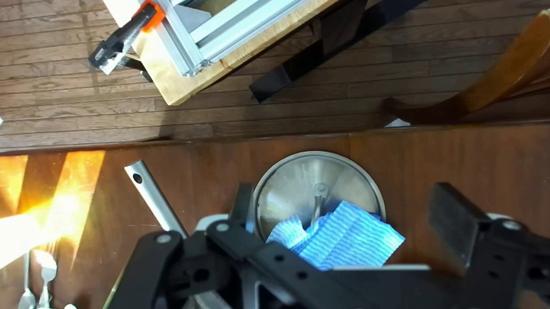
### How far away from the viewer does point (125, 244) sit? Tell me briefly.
Measured from the camera, point (125, 244) is 0.54 m away.

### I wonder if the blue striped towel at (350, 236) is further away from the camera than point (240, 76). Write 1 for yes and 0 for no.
0

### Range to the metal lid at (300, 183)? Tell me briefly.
The camera is separated from the metal lid at (300, 183) by 0.47 m.

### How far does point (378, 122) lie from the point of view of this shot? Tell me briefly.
The range from the camera to point (378, 122) is 1.24 m.

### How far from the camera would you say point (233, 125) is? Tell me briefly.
Measured from the camera, point (233, 125) is 1.36 m away.

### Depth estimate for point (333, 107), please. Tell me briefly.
The depth of point (333, 107) is 1.27 m.

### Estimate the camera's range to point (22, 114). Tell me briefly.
The camera sees point (22, 114) at a depth of 1.56 m.

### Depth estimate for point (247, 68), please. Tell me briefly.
Relative to the camera, point (247, 68) sits at a depth of 1.31 m.

